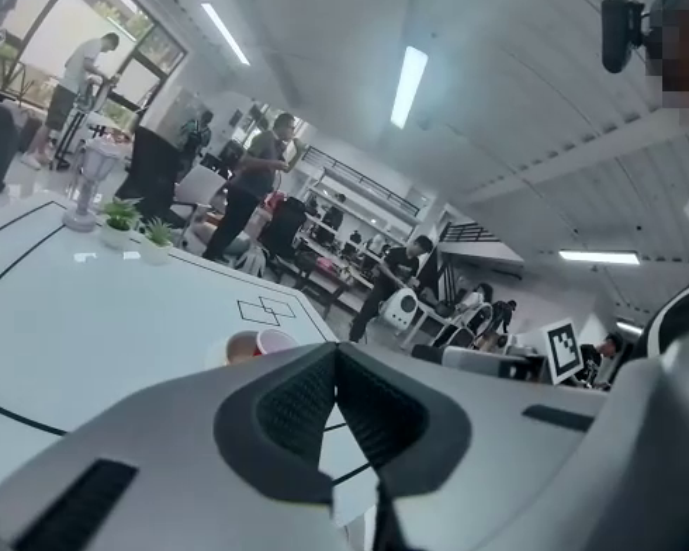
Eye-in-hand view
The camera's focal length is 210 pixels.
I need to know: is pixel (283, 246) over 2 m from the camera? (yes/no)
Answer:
yes
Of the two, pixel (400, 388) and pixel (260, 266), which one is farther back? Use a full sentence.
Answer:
Seen from the camera, of pixel (400, 388) and pixel (260, 266) the further one is pixel (260, 266).
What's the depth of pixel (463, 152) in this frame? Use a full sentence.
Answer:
The scene depth at pixel (463, 152) is 2.39 m.
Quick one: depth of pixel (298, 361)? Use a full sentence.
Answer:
The estimated depth of pixel (298, 361) from the camera is 0.09 m.
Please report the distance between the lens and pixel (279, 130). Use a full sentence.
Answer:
The range from the camera to pixel (279, 130) is 1.70 m.
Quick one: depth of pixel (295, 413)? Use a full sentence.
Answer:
The camera is separated from pixel (295, 413) by 0.08 m.
